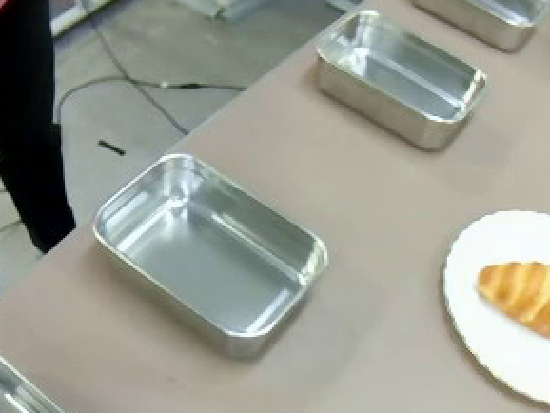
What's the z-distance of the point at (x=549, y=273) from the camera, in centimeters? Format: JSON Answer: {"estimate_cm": 63}
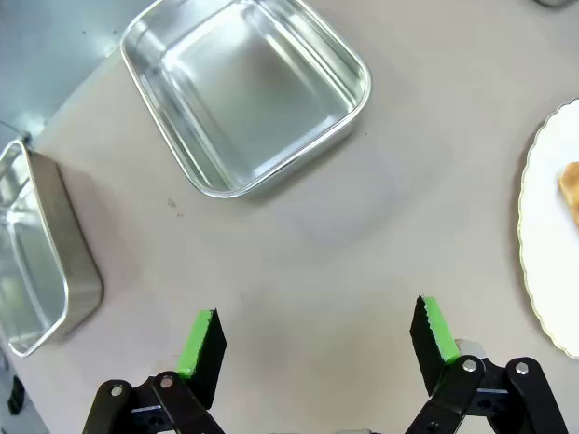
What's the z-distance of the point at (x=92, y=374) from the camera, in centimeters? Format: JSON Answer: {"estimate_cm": 26}
